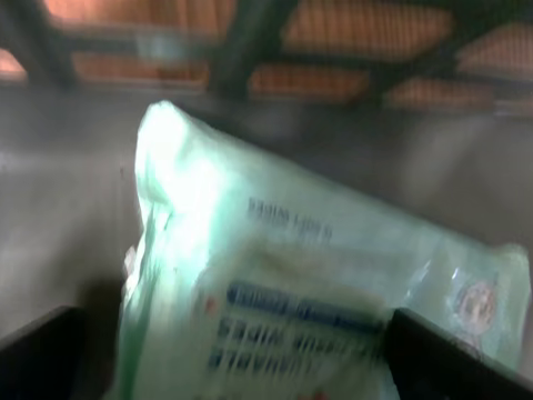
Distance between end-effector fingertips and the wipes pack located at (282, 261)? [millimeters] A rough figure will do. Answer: Approximately 27mm
